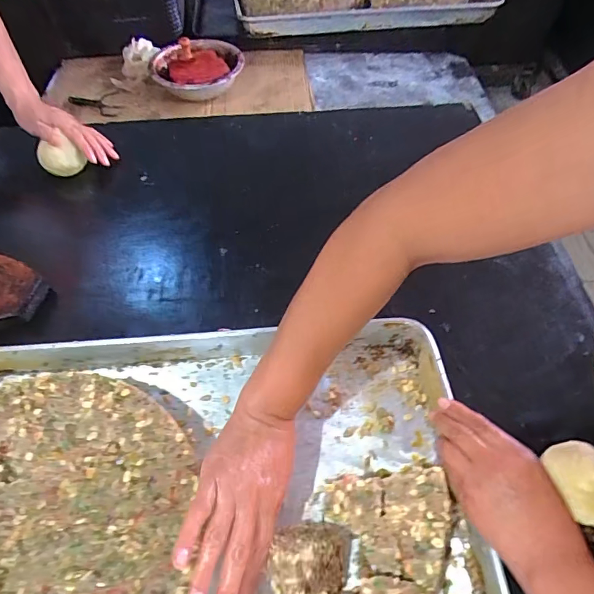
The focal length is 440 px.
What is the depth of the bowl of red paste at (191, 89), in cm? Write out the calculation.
Opposite edges: (149, 67), (243, 67)
Real size ~ 19.3 cm
Size in the image = 243 - 149 = 94 px
Depth = focal length * real size / size in the image = 440 * 19.3 / 94 = 90.3 cm
